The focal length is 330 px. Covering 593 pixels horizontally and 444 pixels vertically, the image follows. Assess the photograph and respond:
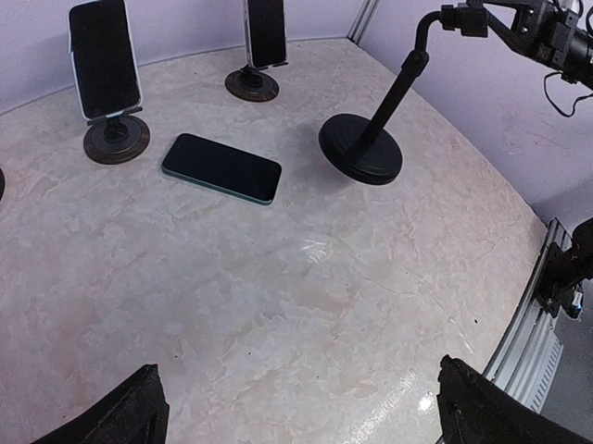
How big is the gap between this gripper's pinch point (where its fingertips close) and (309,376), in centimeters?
22.8

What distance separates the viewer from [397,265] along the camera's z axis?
16.00 inches

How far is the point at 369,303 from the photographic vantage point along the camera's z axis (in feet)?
1.19

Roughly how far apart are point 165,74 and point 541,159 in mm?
813

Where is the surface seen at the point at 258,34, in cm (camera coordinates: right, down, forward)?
(-5.9, -27.9, 42.9)

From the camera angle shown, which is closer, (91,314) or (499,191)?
(91,314)

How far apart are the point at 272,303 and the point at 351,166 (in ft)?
0.57

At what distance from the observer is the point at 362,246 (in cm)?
40.6

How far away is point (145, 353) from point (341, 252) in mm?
246

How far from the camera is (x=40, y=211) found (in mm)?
298

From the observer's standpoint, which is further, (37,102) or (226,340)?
(37,102)

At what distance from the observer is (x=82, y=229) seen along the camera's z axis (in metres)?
0.31

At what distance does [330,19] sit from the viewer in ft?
2.40

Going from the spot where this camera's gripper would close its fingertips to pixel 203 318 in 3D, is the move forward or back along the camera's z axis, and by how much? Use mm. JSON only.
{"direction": "forward", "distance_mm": 206}

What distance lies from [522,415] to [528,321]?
50.1cm

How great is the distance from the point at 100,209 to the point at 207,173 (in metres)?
0.14

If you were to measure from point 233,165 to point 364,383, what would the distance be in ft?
0.99

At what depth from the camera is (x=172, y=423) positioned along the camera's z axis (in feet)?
0.78

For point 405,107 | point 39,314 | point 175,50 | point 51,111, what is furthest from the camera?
point 405,107

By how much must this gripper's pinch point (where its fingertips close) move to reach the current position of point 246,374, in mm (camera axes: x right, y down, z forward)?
(-49, 91, 188)

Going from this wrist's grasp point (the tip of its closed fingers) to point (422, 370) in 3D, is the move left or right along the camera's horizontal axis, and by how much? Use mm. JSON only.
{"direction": "right", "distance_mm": 142}

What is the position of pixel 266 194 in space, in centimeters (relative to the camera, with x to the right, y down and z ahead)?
(-3.8, -3.4, 39.9)

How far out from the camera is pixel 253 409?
265mm

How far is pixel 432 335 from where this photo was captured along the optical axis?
1.187 feet

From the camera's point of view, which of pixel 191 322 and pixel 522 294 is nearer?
pixel 191 322

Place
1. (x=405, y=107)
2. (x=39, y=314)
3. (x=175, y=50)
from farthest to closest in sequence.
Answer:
1. (x=405, y=107)
2. (x=175, y=50)
3. (x=39, y=314)

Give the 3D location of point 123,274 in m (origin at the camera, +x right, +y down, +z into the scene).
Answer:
(-0.176, 0.052, 0.297)
